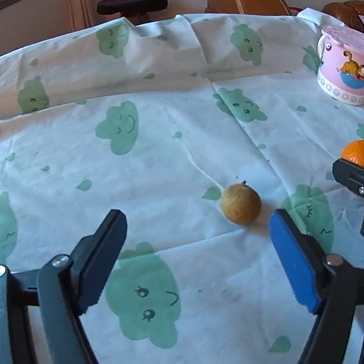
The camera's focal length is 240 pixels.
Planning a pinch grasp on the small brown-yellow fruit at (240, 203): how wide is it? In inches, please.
About 1.1 inches across.
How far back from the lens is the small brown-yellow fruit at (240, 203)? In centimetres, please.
Close to 14.4 centimetres.
